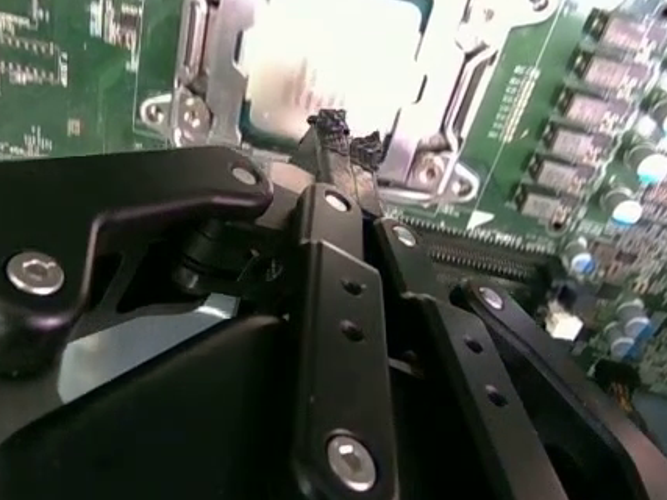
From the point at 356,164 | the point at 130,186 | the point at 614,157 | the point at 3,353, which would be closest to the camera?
the point at 3,353

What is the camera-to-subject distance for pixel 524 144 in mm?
179

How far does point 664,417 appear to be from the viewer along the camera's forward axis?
22.4 centimetres

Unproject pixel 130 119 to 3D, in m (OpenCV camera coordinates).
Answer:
(-0.061, -0.039, 0.181)

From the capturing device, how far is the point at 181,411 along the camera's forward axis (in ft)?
0.227

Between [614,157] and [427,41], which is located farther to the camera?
[614,157]

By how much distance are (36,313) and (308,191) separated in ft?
0.207

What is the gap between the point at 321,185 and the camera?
0.121 metres

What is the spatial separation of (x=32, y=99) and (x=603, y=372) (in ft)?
0.689

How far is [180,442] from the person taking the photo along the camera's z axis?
0.216 feet

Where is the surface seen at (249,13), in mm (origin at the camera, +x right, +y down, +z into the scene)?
(-22, -61, 154)

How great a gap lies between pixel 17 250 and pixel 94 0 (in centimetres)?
11.7

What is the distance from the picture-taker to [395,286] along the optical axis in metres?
0.110

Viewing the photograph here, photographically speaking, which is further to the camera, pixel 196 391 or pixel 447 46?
pixel 447 46

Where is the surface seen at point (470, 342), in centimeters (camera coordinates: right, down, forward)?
(2.1, 1.4, 9.8)

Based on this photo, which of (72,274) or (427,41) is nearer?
(72,274)

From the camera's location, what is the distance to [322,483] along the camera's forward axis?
2.39 inches

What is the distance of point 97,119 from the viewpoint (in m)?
0.181

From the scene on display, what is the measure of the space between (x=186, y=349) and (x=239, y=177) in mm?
41

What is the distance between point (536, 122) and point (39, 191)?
13.7 cm

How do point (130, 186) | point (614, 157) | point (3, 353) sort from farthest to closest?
point (614, 157)
point (130, 186)
point (3, 353)

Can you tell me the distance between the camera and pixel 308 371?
73 mm

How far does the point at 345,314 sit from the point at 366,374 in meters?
0.011
